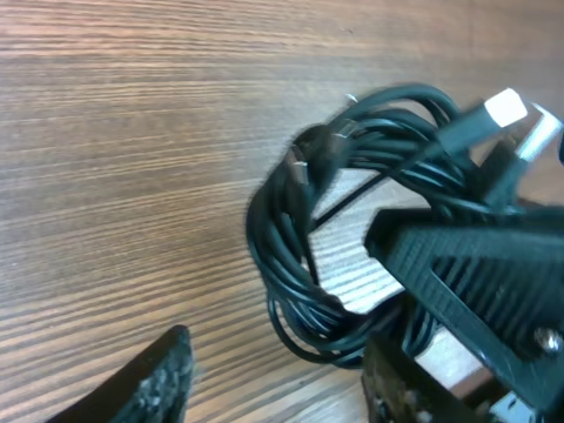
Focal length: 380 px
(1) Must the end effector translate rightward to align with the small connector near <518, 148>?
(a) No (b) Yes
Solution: b
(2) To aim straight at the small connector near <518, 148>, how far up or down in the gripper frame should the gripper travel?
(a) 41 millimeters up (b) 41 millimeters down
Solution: a
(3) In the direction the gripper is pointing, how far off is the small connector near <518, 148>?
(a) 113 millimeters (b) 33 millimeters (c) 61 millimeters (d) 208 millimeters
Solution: b
